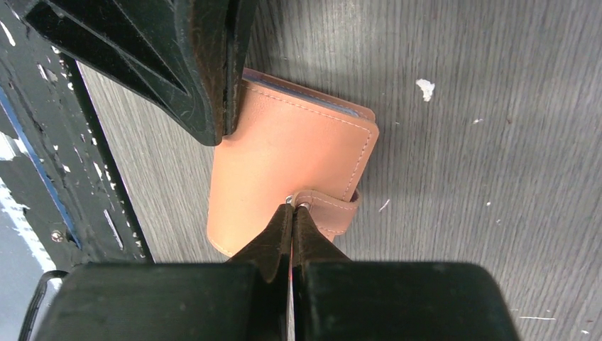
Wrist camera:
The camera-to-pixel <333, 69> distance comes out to 0.142 m.
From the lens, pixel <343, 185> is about 0.145 m away.
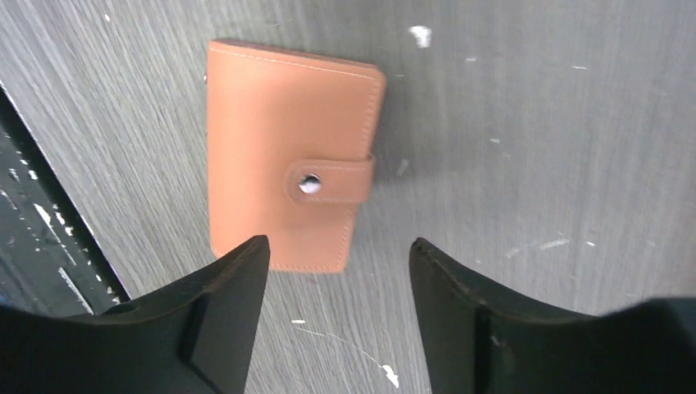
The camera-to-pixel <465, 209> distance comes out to 0.206 m.
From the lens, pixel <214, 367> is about 0.089 m away.
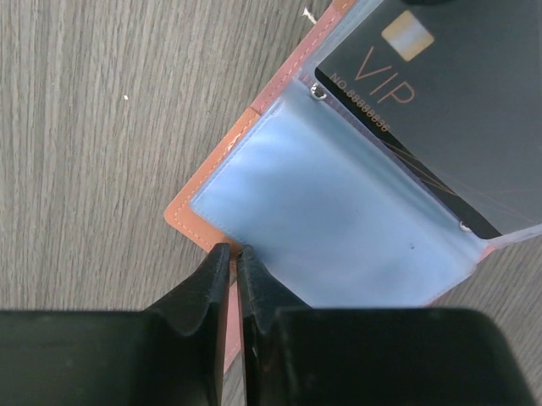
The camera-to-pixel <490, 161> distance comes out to 0.111 m.
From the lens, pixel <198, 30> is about 0.125 m away.
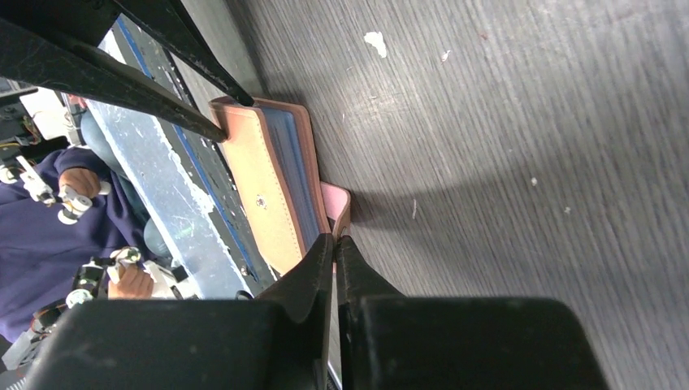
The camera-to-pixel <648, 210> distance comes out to 0.083 m.
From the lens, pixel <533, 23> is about 0.083 m away.
